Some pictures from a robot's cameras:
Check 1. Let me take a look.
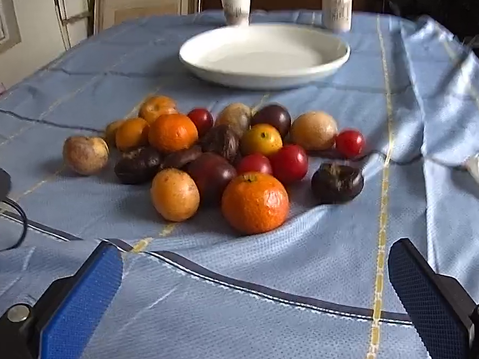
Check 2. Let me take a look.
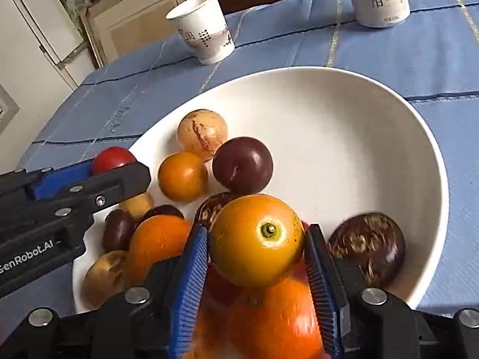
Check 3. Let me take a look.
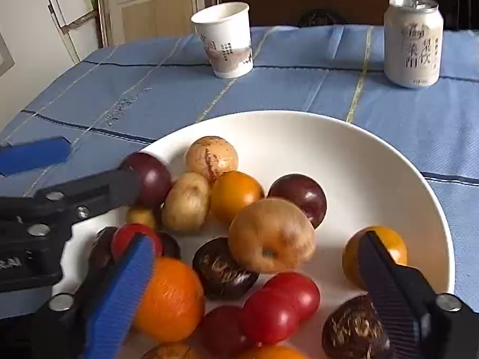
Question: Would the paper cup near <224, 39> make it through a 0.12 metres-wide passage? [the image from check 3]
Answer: Yes.

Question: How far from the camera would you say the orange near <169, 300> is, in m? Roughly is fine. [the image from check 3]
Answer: That's 0.15 metres.

